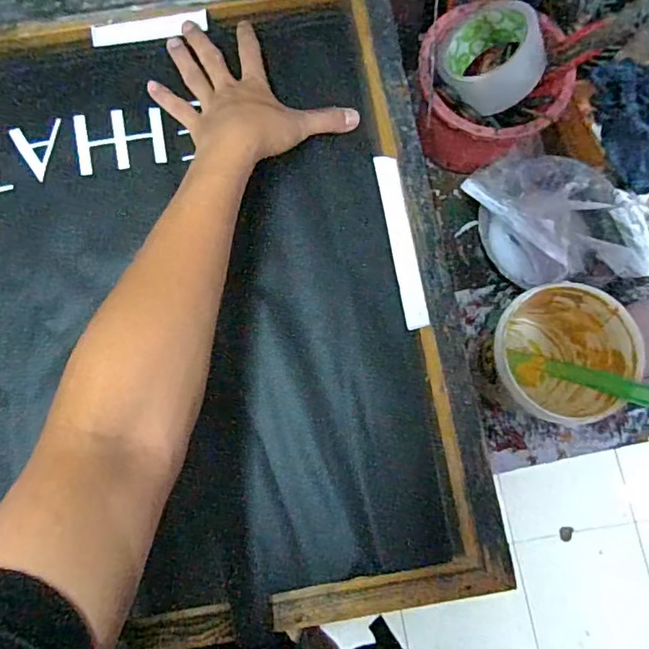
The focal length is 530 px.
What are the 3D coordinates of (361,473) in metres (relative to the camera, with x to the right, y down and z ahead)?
(0.030, 0.125, 0.443)

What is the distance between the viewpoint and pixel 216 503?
1.429 ft

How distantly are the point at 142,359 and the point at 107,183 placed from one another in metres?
0.255

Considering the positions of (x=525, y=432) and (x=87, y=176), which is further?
(x=525, y=432)

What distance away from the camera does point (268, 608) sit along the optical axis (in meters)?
0.417

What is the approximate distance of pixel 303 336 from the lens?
45.4cm

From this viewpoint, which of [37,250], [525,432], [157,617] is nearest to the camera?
[157,617]

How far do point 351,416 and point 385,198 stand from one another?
19.8cm

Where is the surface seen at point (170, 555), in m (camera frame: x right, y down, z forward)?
(-0.125, 0.187, 0.421)

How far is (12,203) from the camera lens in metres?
0.467

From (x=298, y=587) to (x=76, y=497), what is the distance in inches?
9.52

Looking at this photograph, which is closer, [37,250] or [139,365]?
[139,365]

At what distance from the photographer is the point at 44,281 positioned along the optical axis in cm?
46.0

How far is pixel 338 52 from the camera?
0.503 metres

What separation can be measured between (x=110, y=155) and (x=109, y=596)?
0.386 meters

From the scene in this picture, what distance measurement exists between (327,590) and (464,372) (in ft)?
0.697

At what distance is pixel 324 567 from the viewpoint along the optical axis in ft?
1.399

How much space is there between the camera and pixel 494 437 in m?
0.601

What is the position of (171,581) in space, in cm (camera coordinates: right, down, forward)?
(-12.3, 20.6, 41.6)

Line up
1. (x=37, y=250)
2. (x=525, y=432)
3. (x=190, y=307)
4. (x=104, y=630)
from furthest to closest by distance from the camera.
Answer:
(x=525, y=432), (x=37, y=250), (x=190, y=307), (x=104, y=630)

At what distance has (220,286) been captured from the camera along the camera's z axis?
358 mm

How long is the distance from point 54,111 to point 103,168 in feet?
0.237

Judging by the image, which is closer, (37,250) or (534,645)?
(37,250)
